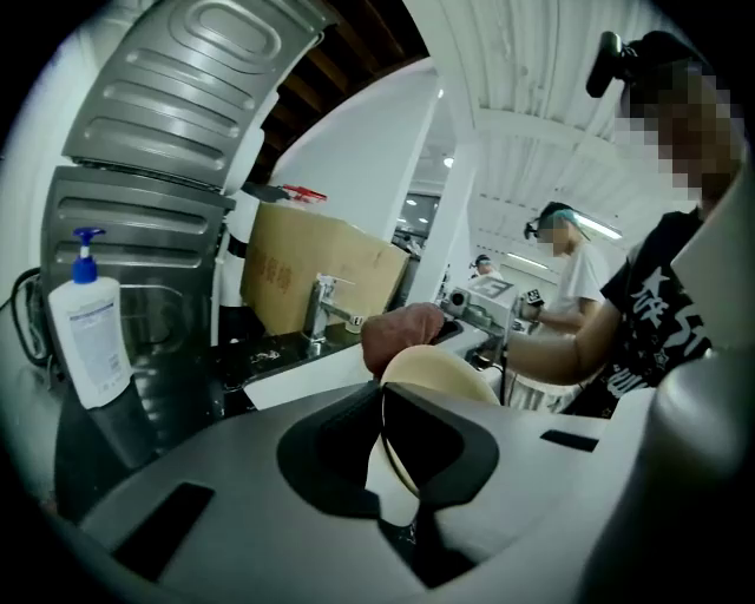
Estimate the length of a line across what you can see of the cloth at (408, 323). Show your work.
Actual span ≈ 8.4 cm
Edges: (364, 355), (434, 305)
Apparent span = √((434 − 364)² + (355 − 305)²) = 86 px
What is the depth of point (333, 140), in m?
1.242
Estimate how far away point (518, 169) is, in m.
1.689
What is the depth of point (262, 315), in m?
0.638
